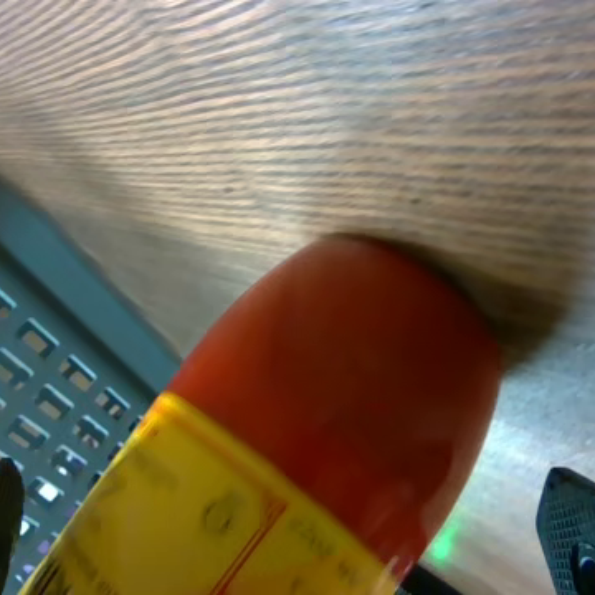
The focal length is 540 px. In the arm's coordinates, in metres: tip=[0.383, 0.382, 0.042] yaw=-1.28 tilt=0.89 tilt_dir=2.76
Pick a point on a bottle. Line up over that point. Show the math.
Bottle: pixel (319, 415)
Spot straight below the gripper: (429, 291)
Error right in the picture ≈ 0.000 m
Error up in the picture ≈ 0.017 m (measured parallel to the ground, though from here the point appears below the landing spot)
Picture right, in the arm's axes = (cos(yaw), sin(yaw)) = (cos(-1.28), sin(-1.28)) = (0.287, -0.958)
Picture up, in the arm's axes = (-sin(yaw), cos(yaw)) = (0.958, 0.287)
Move = error right × picture right + error up × picture up = 0.000 × (0.287, -0.958) + 0.017 × (0.958, 0.287) = (0.016, 0.005) m
Target = tip + move = (0.383, 0.382) + (0.016, 0.005) = (0.399, 0.387) m
Distance to move = √(0.016² + 0.005²) = 0.017 m
Lined up before moving (within 0.02 m)? 0.017 < 0.02, so yes
